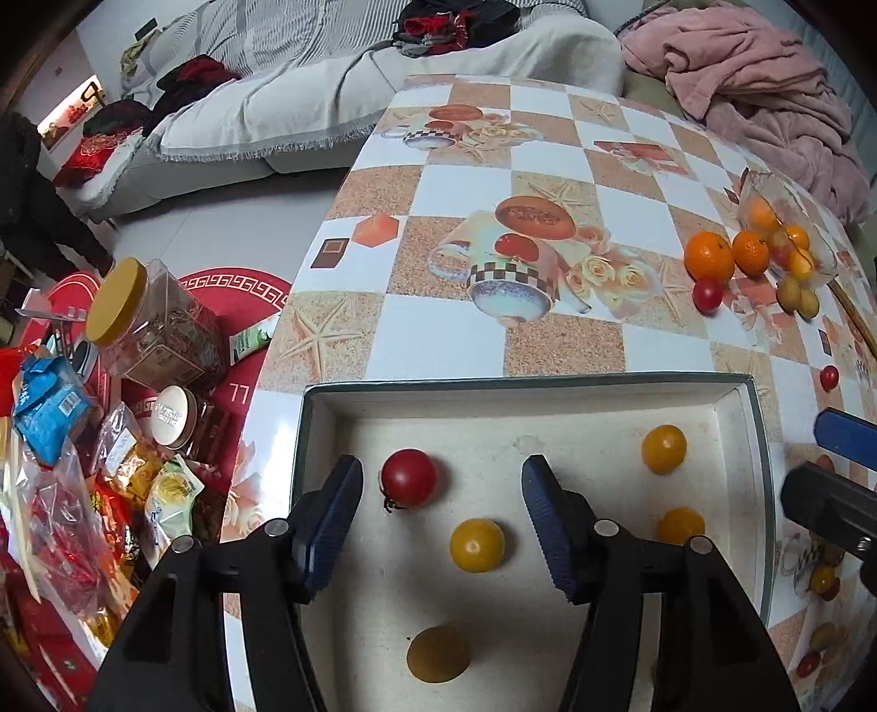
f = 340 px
- Taking horizontal pixel position as a number rising toward the right, does the dark fruit located at [707, 292] score higher than the red cherry tomato located at [409, 475]?
= yes
- Which horizontal direction in the camera image points from the dark fruit located at [707, 292] toward the red cherry tomato located at [409, 475]: right or left?
= left
- With a gradient filter shading the upper part of the frame, which of the red cherry tomato located at [409, 475] or the dark fruit located at [707, 292] receives heavier shading?
= the dark fruit
